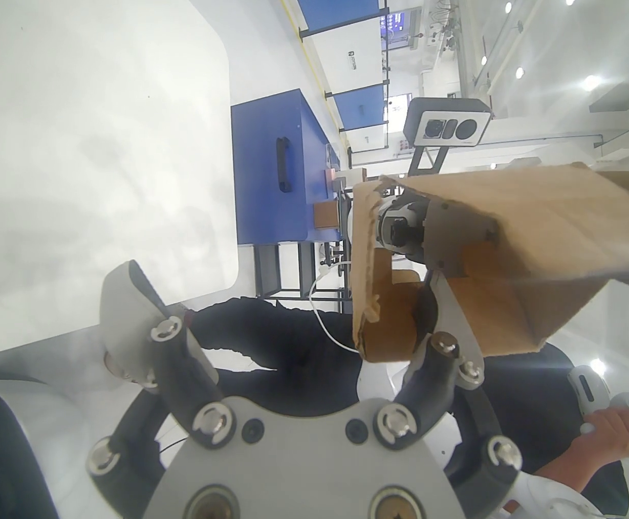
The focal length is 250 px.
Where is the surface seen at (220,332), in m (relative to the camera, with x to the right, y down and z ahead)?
(-0.328, 0.256, 0.838)

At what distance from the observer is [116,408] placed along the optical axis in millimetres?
887

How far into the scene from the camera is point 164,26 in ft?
1.300

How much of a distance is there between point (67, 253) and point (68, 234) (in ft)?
0.073

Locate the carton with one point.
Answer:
(527, 237)

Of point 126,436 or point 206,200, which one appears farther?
point 206,200

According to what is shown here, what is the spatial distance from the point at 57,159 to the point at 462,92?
7526 mm

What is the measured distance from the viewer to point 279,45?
101.49 inches

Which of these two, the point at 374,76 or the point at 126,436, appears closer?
the point at 126,436

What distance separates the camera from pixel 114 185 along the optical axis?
32.0cm

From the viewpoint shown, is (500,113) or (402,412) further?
(500,113)

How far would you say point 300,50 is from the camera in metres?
3.227

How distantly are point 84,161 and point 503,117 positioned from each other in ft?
25.524

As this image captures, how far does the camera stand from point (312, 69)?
379.3 centimetres

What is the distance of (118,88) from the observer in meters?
0.324

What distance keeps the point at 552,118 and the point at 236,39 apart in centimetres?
622.9

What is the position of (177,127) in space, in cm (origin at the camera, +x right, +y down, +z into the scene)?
(-24.9, -23.9, 42.9)

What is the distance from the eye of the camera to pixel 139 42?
1.153 ft
